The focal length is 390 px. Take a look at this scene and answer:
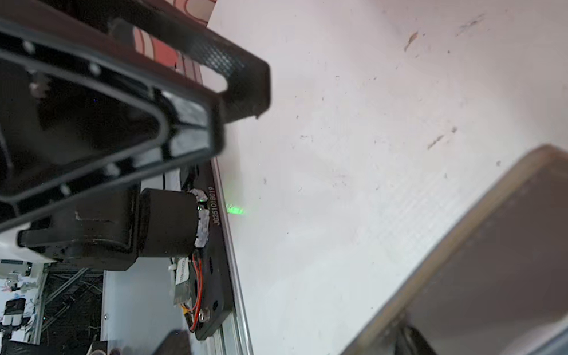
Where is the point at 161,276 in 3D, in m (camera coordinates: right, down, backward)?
(-0.161, 0.118, -0.531)

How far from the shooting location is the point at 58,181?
0.351 ft

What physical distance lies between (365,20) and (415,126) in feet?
0.268

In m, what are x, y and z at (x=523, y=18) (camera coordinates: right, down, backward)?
(0.099, -0.062, -0.150)

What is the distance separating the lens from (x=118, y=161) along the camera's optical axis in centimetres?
10.4

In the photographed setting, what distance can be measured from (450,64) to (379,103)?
0.155ft

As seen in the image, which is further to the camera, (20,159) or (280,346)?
(280,346)

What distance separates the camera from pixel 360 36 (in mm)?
237

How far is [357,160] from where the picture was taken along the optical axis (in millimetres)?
230

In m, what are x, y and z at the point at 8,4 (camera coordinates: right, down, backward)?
(-0.067, -0.040, -0.091)

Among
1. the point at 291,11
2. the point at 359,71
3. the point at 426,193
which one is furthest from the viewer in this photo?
the point at 291,11

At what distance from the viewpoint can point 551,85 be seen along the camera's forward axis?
5.52 inches

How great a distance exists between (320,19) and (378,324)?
234 mm

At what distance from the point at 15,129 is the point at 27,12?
32 mm

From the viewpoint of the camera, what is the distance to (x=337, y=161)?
24.6 cm

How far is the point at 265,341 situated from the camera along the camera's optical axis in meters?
0.298

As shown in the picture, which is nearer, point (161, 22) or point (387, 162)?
point (161, 22)

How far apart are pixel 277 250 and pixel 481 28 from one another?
19.8 centimetres

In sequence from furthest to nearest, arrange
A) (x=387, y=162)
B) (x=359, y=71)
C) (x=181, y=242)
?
(x=181, y=242) → (x=359, y=71) → (x=387, y=162)

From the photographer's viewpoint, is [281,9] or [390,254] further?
[281,9]

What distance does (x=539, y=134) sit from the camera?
0.469 ft

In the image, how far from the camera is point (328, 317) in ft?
0.787

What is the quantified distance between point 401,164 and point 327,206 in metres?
0.065
